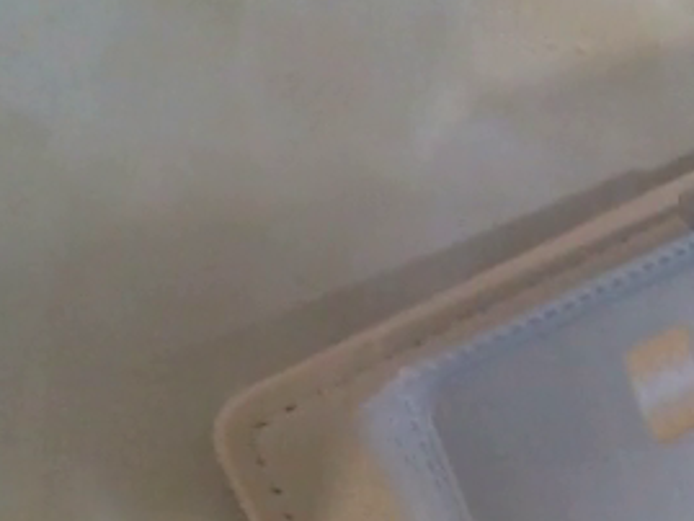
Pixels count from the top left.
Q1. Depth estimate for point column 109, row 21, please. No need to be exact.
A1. approximately 11 cm

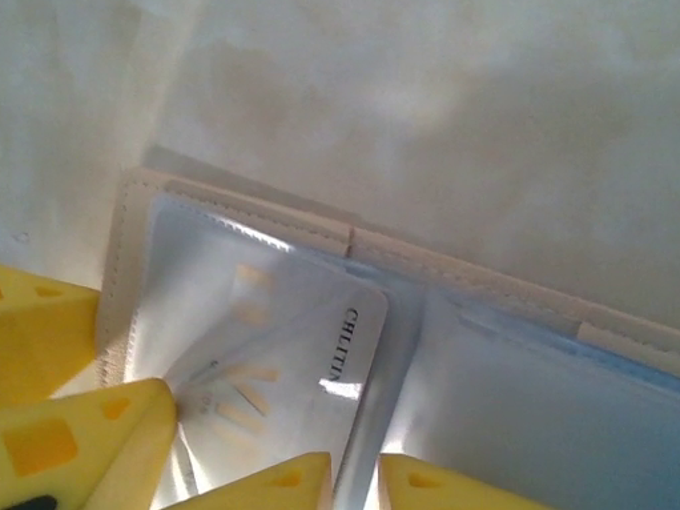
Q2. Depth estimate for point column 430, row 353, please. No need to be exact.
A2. approximately 9 cm

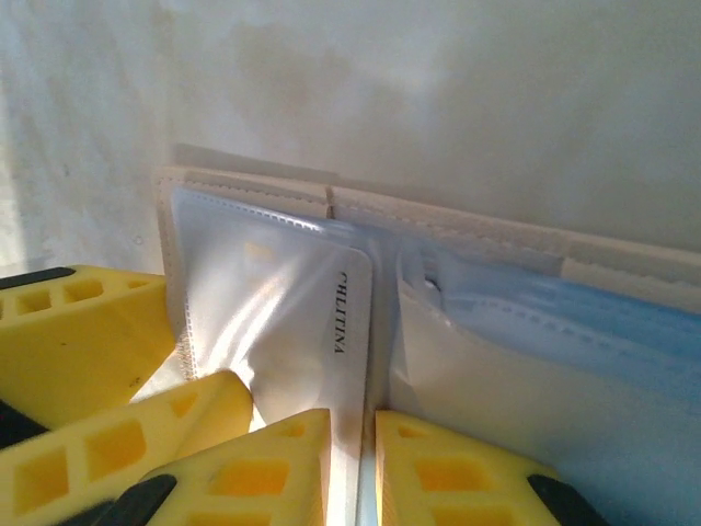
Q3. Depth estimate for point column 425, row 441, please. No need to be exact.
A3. approximately 7 cm

